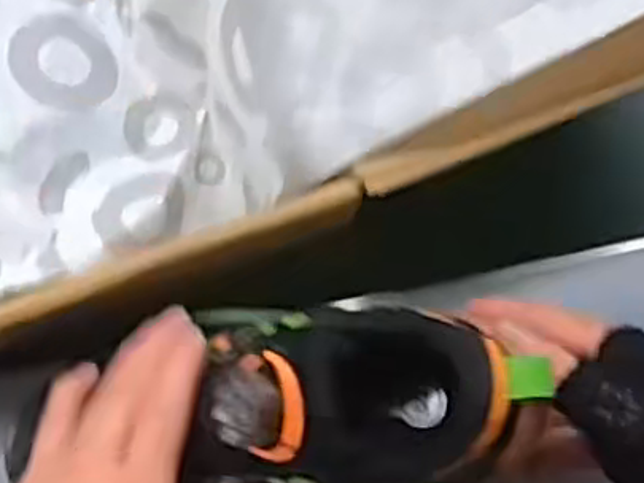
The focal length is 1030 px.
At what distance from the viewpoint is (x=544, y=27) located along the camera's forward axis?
414mm

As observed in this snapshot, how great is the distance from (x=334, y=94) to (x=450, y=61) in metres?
0.053

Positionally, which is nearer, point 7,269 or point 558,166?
point 7,269

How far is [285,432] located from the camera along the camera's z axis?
0.370 meters

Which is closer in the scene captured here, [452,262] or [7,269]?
[7,269]

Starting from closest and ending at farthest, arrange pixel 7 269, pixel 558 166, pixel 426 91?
1. pixel 426 91
2. pixel 7 269
3. pixel 558 166

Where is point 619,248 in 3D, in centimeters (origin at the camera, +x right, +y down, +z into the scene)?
(16.3, 0.4, 55.0)

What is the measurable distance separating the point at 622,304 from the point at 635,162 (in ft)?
0.259

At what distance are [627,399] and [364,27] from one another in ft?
0.627

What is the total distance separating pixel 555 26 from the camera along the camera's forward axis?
1.353ft

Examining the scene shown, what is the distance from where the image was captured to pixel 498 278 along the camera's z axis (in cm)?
55.6

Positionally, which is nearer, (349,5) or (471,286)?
(349,5)

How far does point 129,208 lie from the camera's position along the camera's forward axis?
1.600ft

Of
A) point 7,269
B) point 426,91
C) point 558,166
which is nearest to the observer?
point 426,91

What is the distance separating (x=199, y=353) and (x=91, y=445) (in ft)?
0.181

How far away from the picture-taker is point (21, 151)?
487mm

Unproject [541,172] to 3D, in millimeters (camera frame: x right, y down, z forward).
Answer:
(119, -38, 550)

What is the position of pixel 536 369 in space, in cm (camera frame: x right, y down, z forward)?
(7.8, 4.6, 36.4)

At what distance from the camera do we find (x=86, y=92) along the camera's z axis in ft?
1.652

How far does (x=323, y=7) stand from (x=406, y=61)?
0.046 metres

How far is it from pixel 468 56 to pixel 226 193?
15.0 cm

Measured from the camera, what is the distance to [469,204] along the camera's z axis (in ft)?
1.812

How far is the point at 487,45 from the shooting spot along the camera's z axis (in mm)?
422
